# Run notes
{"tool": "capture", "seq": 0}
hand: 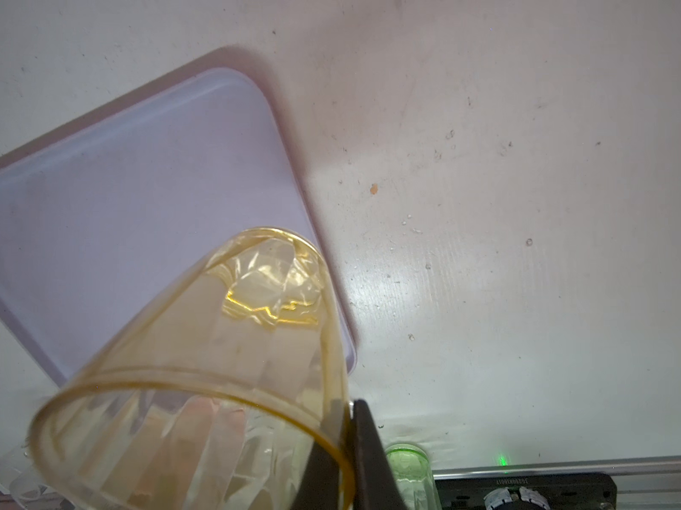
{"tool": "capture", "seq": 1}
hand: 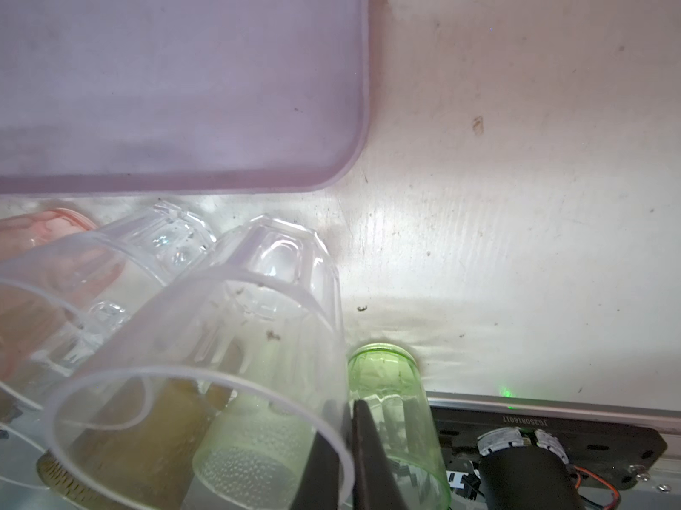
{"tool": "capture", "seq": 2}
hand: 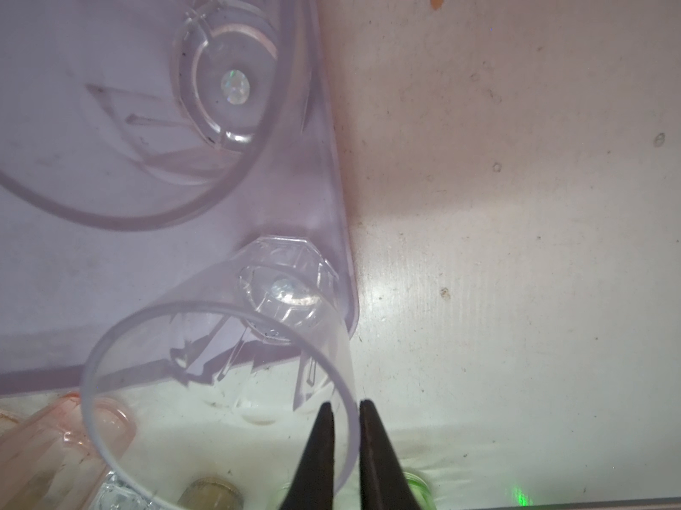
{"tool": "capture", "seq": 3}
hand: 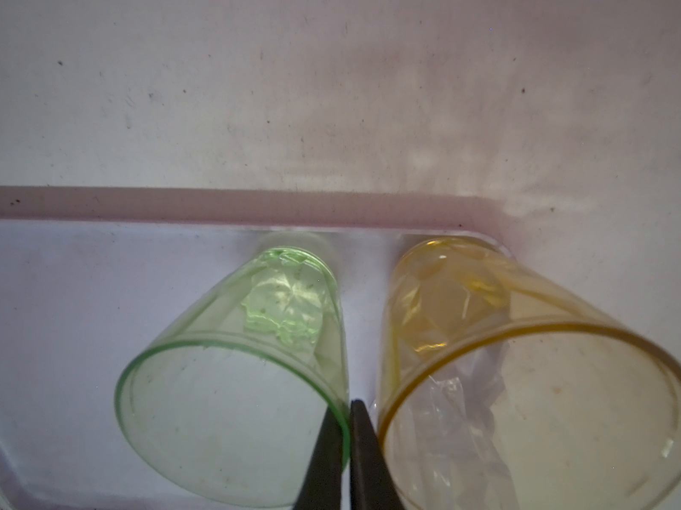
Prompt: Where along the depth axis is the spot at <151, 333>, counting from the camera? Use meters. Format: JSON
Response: {"answer_m": 0.184}

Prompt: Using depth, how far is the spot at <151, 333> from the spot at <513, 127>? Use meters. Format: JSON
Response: {"answer_m": 0.231}

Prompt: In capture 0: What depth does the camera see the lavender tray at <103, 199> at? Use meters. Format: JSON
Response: {"answer_m": 0.255}

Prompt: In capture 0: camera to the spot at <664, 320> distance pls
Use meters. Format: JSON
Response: {"answer_m": 0.230}

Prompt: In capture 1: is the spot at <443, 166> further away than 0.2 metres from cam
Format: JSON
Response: {"answer": false}

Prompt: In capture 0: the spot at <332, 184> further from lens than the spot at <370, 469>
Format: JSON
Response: {"answer": true}

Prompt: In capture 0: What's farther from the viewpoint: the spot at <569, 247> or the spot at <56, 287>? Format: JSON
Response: {"answer": "spot at <56, 287>"}

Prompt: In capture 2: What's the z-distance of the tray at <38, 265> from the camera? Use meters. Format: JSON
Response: {"answer_m": 0.172}

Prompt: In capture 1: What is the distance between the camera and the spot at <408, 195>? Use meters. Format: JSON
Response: {"answer_m": 0.156}

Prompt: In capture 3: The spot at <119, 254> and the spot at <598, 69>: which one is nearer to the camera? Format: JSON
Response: {"answer": "spot at <598, 69>"}

